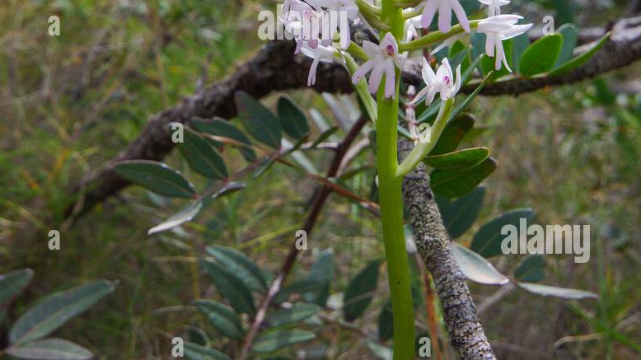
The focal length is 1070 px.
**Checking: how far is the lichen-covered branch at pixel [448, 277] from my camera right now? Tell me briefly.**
Estimated at 26.5 centimetres.

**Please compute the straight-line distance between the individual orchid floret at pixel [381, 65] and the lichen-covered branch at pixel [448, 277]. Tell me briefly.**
Around 5.8 centimetres.

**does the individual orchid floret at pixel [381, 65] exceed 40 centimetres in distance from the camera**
no

